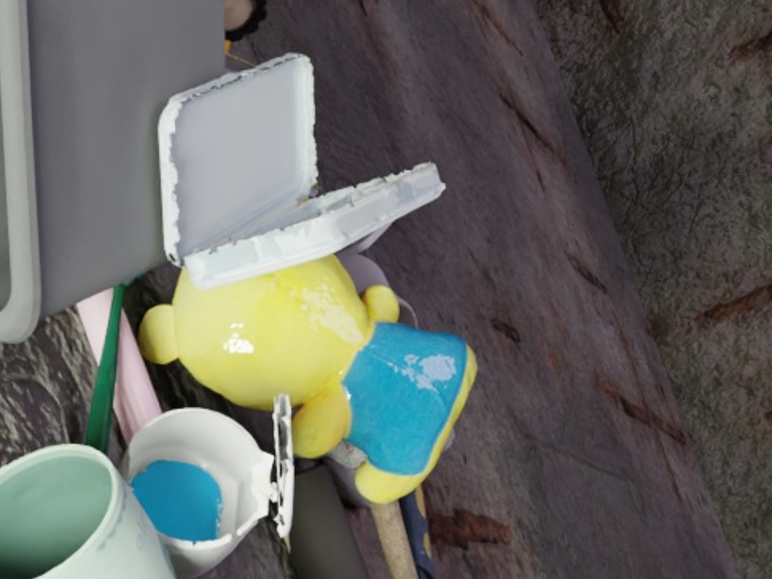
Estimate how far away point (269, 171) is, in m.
0.769
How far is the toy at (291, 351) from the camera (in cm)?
93.8
